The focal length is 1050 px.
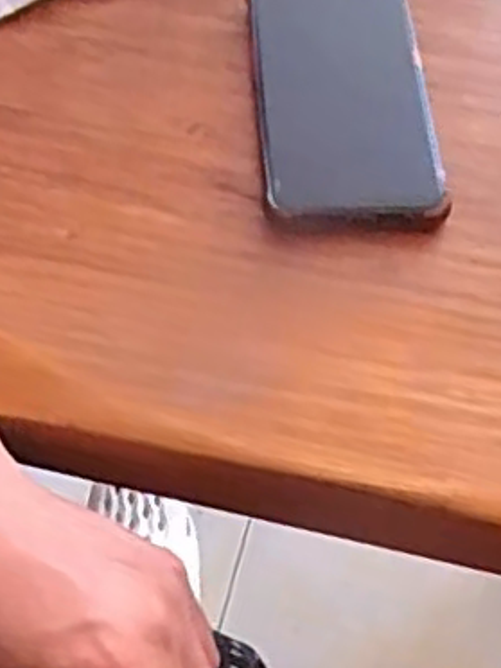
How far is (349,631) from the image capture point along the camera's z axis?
1118 millimetres

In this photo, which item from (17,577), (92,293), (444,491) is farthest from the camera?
(92,293)

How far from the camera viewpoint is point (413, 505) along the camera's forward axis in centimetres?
37.5

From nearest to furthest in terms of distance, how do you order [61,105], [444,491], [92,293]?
[444,491] → [92,293] → [61,105]

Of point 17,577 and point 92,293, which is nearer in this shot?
point 17,577

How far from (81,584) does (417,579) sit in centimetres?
84.6

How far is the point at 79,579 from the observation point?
0.33 meters

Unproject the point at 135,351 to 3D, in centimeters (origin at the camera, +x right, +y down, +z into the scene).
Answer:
(-4.5, 0.7, 40.9)

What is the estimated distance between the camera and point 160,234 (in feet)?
1.47

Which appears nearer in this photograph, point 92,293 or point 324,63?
point 92,293

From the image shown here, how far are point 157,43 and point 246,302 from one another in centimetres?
16.0

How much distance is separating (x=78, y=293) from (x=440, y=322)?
146mm

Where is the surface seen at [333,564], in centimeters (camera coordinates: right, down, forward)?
(9.2, 25.7, 115.4)

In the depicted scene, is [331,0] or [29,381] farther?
[331,0]

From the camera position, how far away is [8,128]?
481 millimetres

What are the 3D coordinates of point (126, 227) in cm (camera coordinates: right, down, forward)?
(-5.2, -4.5, 44.8)

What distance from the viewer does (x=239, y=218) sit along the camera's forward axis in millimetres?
452

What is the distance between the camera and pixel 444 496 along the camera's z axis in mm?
372

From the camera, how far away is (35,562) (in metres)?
0.33

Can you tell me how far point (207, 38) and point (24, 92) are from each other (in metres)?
0.09

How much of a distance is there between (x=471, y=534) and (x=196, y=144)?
0.21 metres

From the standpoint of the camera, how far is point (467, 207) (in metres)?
0.45
